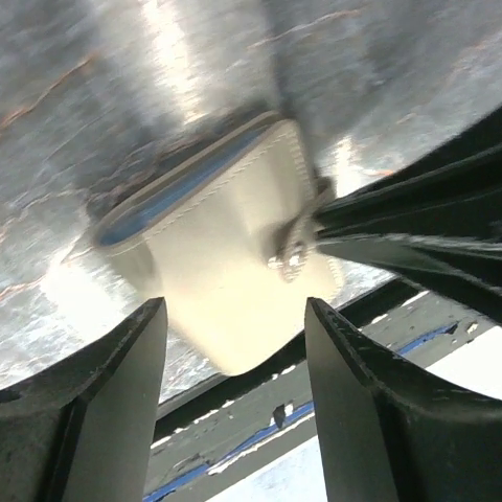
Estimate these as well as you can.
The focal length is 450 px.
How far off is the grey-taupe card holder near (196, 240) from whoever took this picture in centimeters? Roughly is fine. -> 16 cm.
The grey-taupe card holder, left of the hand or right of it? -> Left.
